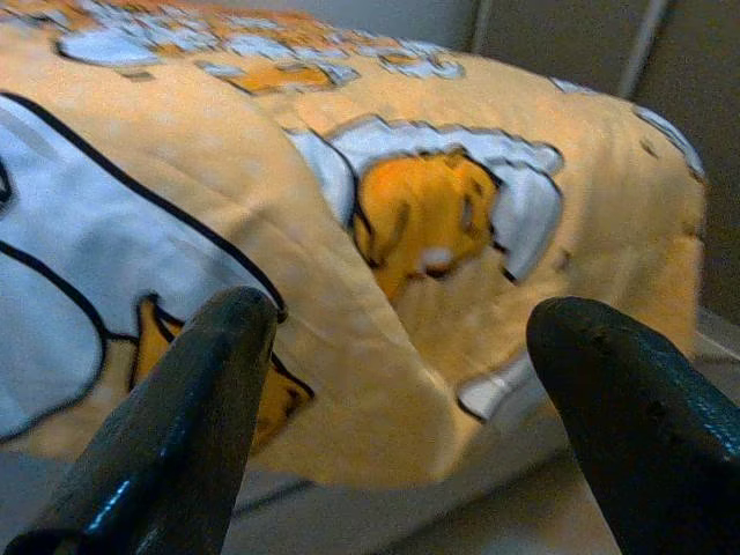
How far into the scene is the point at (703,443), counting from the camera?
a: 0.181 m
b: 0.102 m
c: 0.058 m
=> c: 0.058 m
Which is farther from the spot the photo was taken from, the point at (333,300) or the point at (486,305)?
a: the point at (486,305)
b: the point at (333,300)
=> a: the point at (486,305)
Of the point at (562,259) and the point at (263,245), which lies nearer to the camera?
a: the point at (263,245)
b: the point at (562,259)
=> a: the point at (263,245)
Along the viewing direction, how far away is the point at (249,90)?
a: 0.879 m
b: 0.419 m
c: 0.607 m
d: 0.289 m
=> b: 0.419 m
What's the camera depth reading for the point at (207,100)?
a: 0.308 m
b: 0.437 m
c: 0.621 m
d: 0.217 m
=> a: 0.308 m
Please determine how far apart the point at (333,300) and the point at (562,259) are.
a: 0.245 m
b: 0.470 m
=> a: 0.245 m
